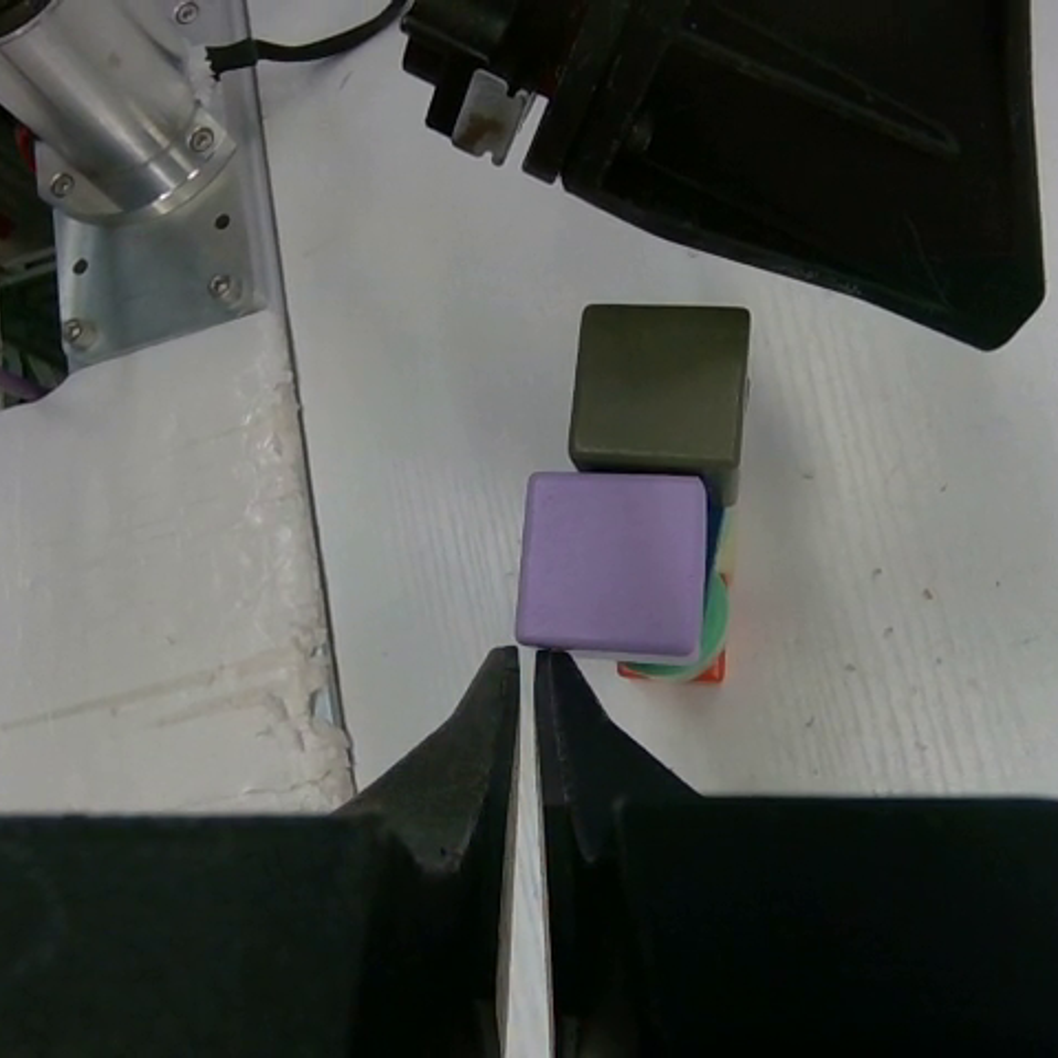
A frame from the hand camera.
Depth to the purple cube at column 613, row 578, please. Report lengths in millimetres. Answer in a sentence.
=> The camera sees the purple cube at column 613, row 578 at a depth of 140 mm.
For my lab report, what is the width of the purple cube at column 613, row 578, in millimetres? Answer in a sentence.
=> From the image, the width of the purple cube at column 613, row 578 is estimated at 30 mm.
